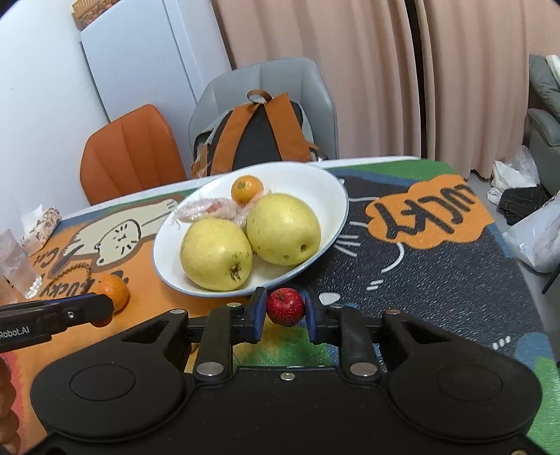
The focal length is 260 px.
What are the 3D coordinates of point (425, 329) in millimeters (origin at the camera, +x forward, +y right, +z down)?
(75, 46, 33)

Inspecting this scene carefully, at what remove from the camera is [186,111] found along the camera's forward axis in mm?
933

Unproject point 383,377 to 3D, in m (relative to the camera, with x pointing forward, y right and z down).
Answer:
(0.054, 0.024, 0.036)

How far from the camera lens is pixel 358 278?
21.4 centimetres

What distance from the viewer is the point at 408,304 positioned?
18.2 centimetres

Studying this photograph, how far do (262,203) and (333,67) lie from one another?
1.26m

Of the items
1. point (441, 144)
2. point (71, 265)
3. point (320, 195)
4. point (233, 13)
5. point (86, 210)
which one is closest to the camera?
point (320, 195)

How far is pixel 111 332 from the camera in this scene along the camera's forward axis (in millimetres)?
217

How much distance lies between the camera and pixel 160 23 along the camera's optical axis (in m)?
0.68

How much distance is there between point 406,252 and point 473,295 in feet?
0.25

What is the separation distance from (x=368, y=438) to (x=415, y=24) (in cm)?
154.1

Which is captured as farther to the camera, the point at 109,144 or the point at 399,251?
the point at 109,144

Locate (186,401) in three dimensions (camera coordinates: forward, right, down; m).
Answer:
(0.045, -0.022, 0.037)

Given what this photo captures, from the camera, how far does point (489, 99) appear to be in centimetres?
103.2

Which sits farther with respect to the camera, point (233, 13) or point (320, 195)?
point (233, 13)

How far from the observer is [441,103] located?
112.4 centimetres

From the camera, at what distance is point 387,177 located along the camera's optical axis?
320 mm

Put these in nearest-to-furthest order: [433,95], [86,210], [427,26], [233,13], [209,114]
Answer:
1. [86,210]
2. [209,114]
3. [427,26]
4. [233,13]
5. [433,95]

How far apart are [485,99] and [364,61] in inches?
30.18

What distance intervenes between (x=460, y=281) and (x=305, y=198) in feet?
0.60

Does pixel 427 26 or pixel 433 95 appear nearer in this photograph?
pixel 427 26

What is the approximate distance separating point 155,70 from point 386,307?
1.13m

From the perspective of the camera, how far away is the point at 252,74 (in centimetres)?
71.2
